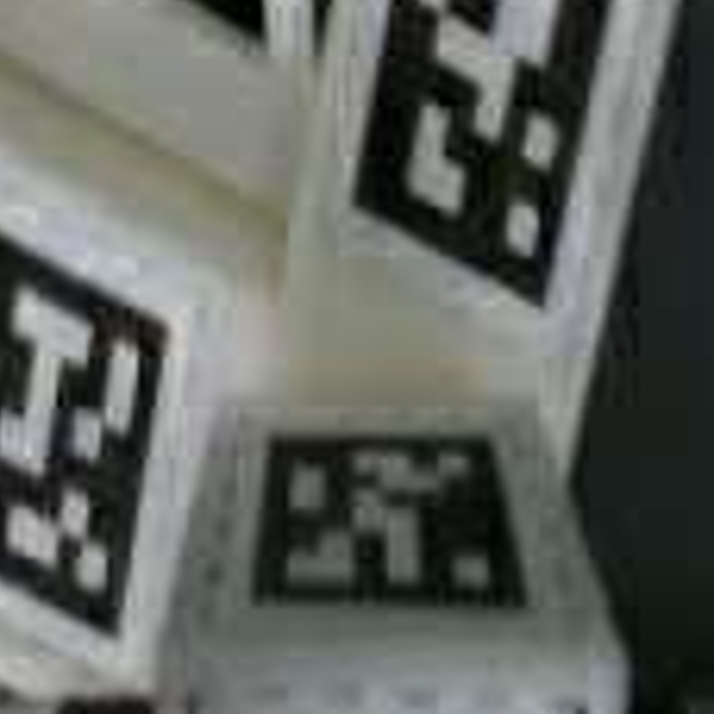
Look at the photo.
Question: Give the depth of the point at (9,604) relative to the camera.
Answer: Somewhere near 10.5 centimetres.

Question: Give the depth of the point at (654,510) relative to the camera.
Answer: Somewhere near 21.0 centimetres.

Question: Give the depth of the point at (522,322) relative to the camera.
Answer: Somewhere near 9.9 centimetres.

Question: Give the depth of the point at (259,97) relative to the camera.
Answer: Somewhere near 10.4 centimetres.

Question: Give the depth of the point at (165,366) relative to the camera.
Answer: Somewhere near 10.1 centimetres.

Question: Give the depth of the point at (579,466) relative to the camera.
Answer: Somewhere near 20.8 centimetres.

